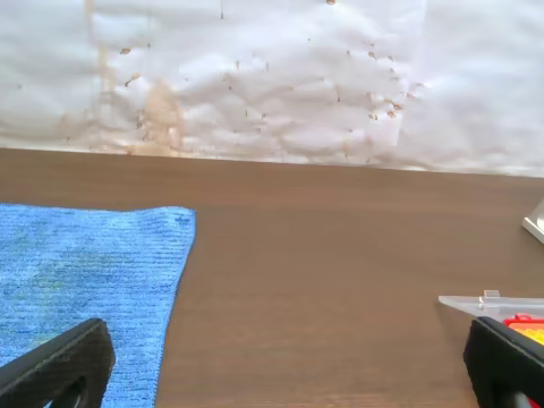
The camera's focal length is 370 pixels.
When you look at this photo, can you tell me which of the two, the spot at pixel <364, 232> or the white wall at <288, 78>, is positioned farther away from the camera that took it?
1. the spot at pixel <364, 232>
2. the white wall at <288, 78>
2. the white wall at <288, 78>
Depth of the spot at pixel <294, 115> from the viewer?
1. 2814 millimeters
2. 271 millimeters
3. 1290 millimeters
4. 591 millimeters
4. 591 millimeters
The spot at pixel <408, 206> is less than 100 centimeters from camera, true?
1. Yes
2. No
1. Yes
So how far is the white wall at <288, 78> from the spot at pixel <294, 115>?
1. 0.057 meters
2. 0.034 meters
1. 0.057 meters
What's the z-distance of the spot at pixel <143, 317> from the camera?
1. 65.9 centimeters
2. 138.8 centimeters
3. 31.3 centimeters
3. 31.3 centimeters
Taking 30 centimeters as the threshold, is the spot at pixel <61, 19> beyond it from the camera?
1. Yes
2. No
1. Yes
